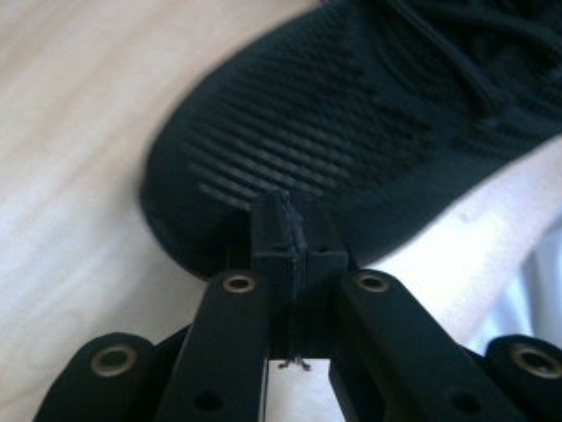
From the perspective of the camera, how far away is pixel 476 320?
0.167 m

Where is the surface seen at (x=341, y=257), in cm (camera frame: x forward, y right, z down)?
(8.1, 1.2, 1.0)

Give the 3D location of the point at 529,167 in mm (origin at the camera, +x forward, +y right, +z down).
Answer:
(188, 116, -20)

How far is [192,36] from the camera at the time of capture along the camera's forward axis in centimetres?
18.5

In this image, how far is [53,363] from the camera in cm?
14.0

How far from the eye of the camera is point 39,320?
14.3cm

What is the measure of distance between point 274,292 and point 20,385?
123mm

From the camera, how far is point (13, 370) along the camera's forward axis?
0.137 m

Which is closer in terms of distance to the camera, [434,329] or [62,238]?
[434,329]

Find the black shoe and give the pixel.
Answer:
[404,115]

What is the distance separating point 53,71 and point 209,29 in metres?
0.078

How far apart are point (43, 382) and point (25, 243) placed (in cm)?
5.6

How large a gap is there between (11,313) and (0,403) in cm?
3.3

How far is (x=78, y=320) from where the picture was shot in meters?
0.145

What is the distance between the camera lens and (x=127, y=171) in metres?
0.163

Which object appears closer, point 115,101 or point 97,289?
point 97,289

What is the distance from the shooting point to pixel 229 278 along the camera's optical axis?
7.6cm

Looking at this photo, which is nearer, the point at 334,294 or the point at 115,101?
the point at 334,294
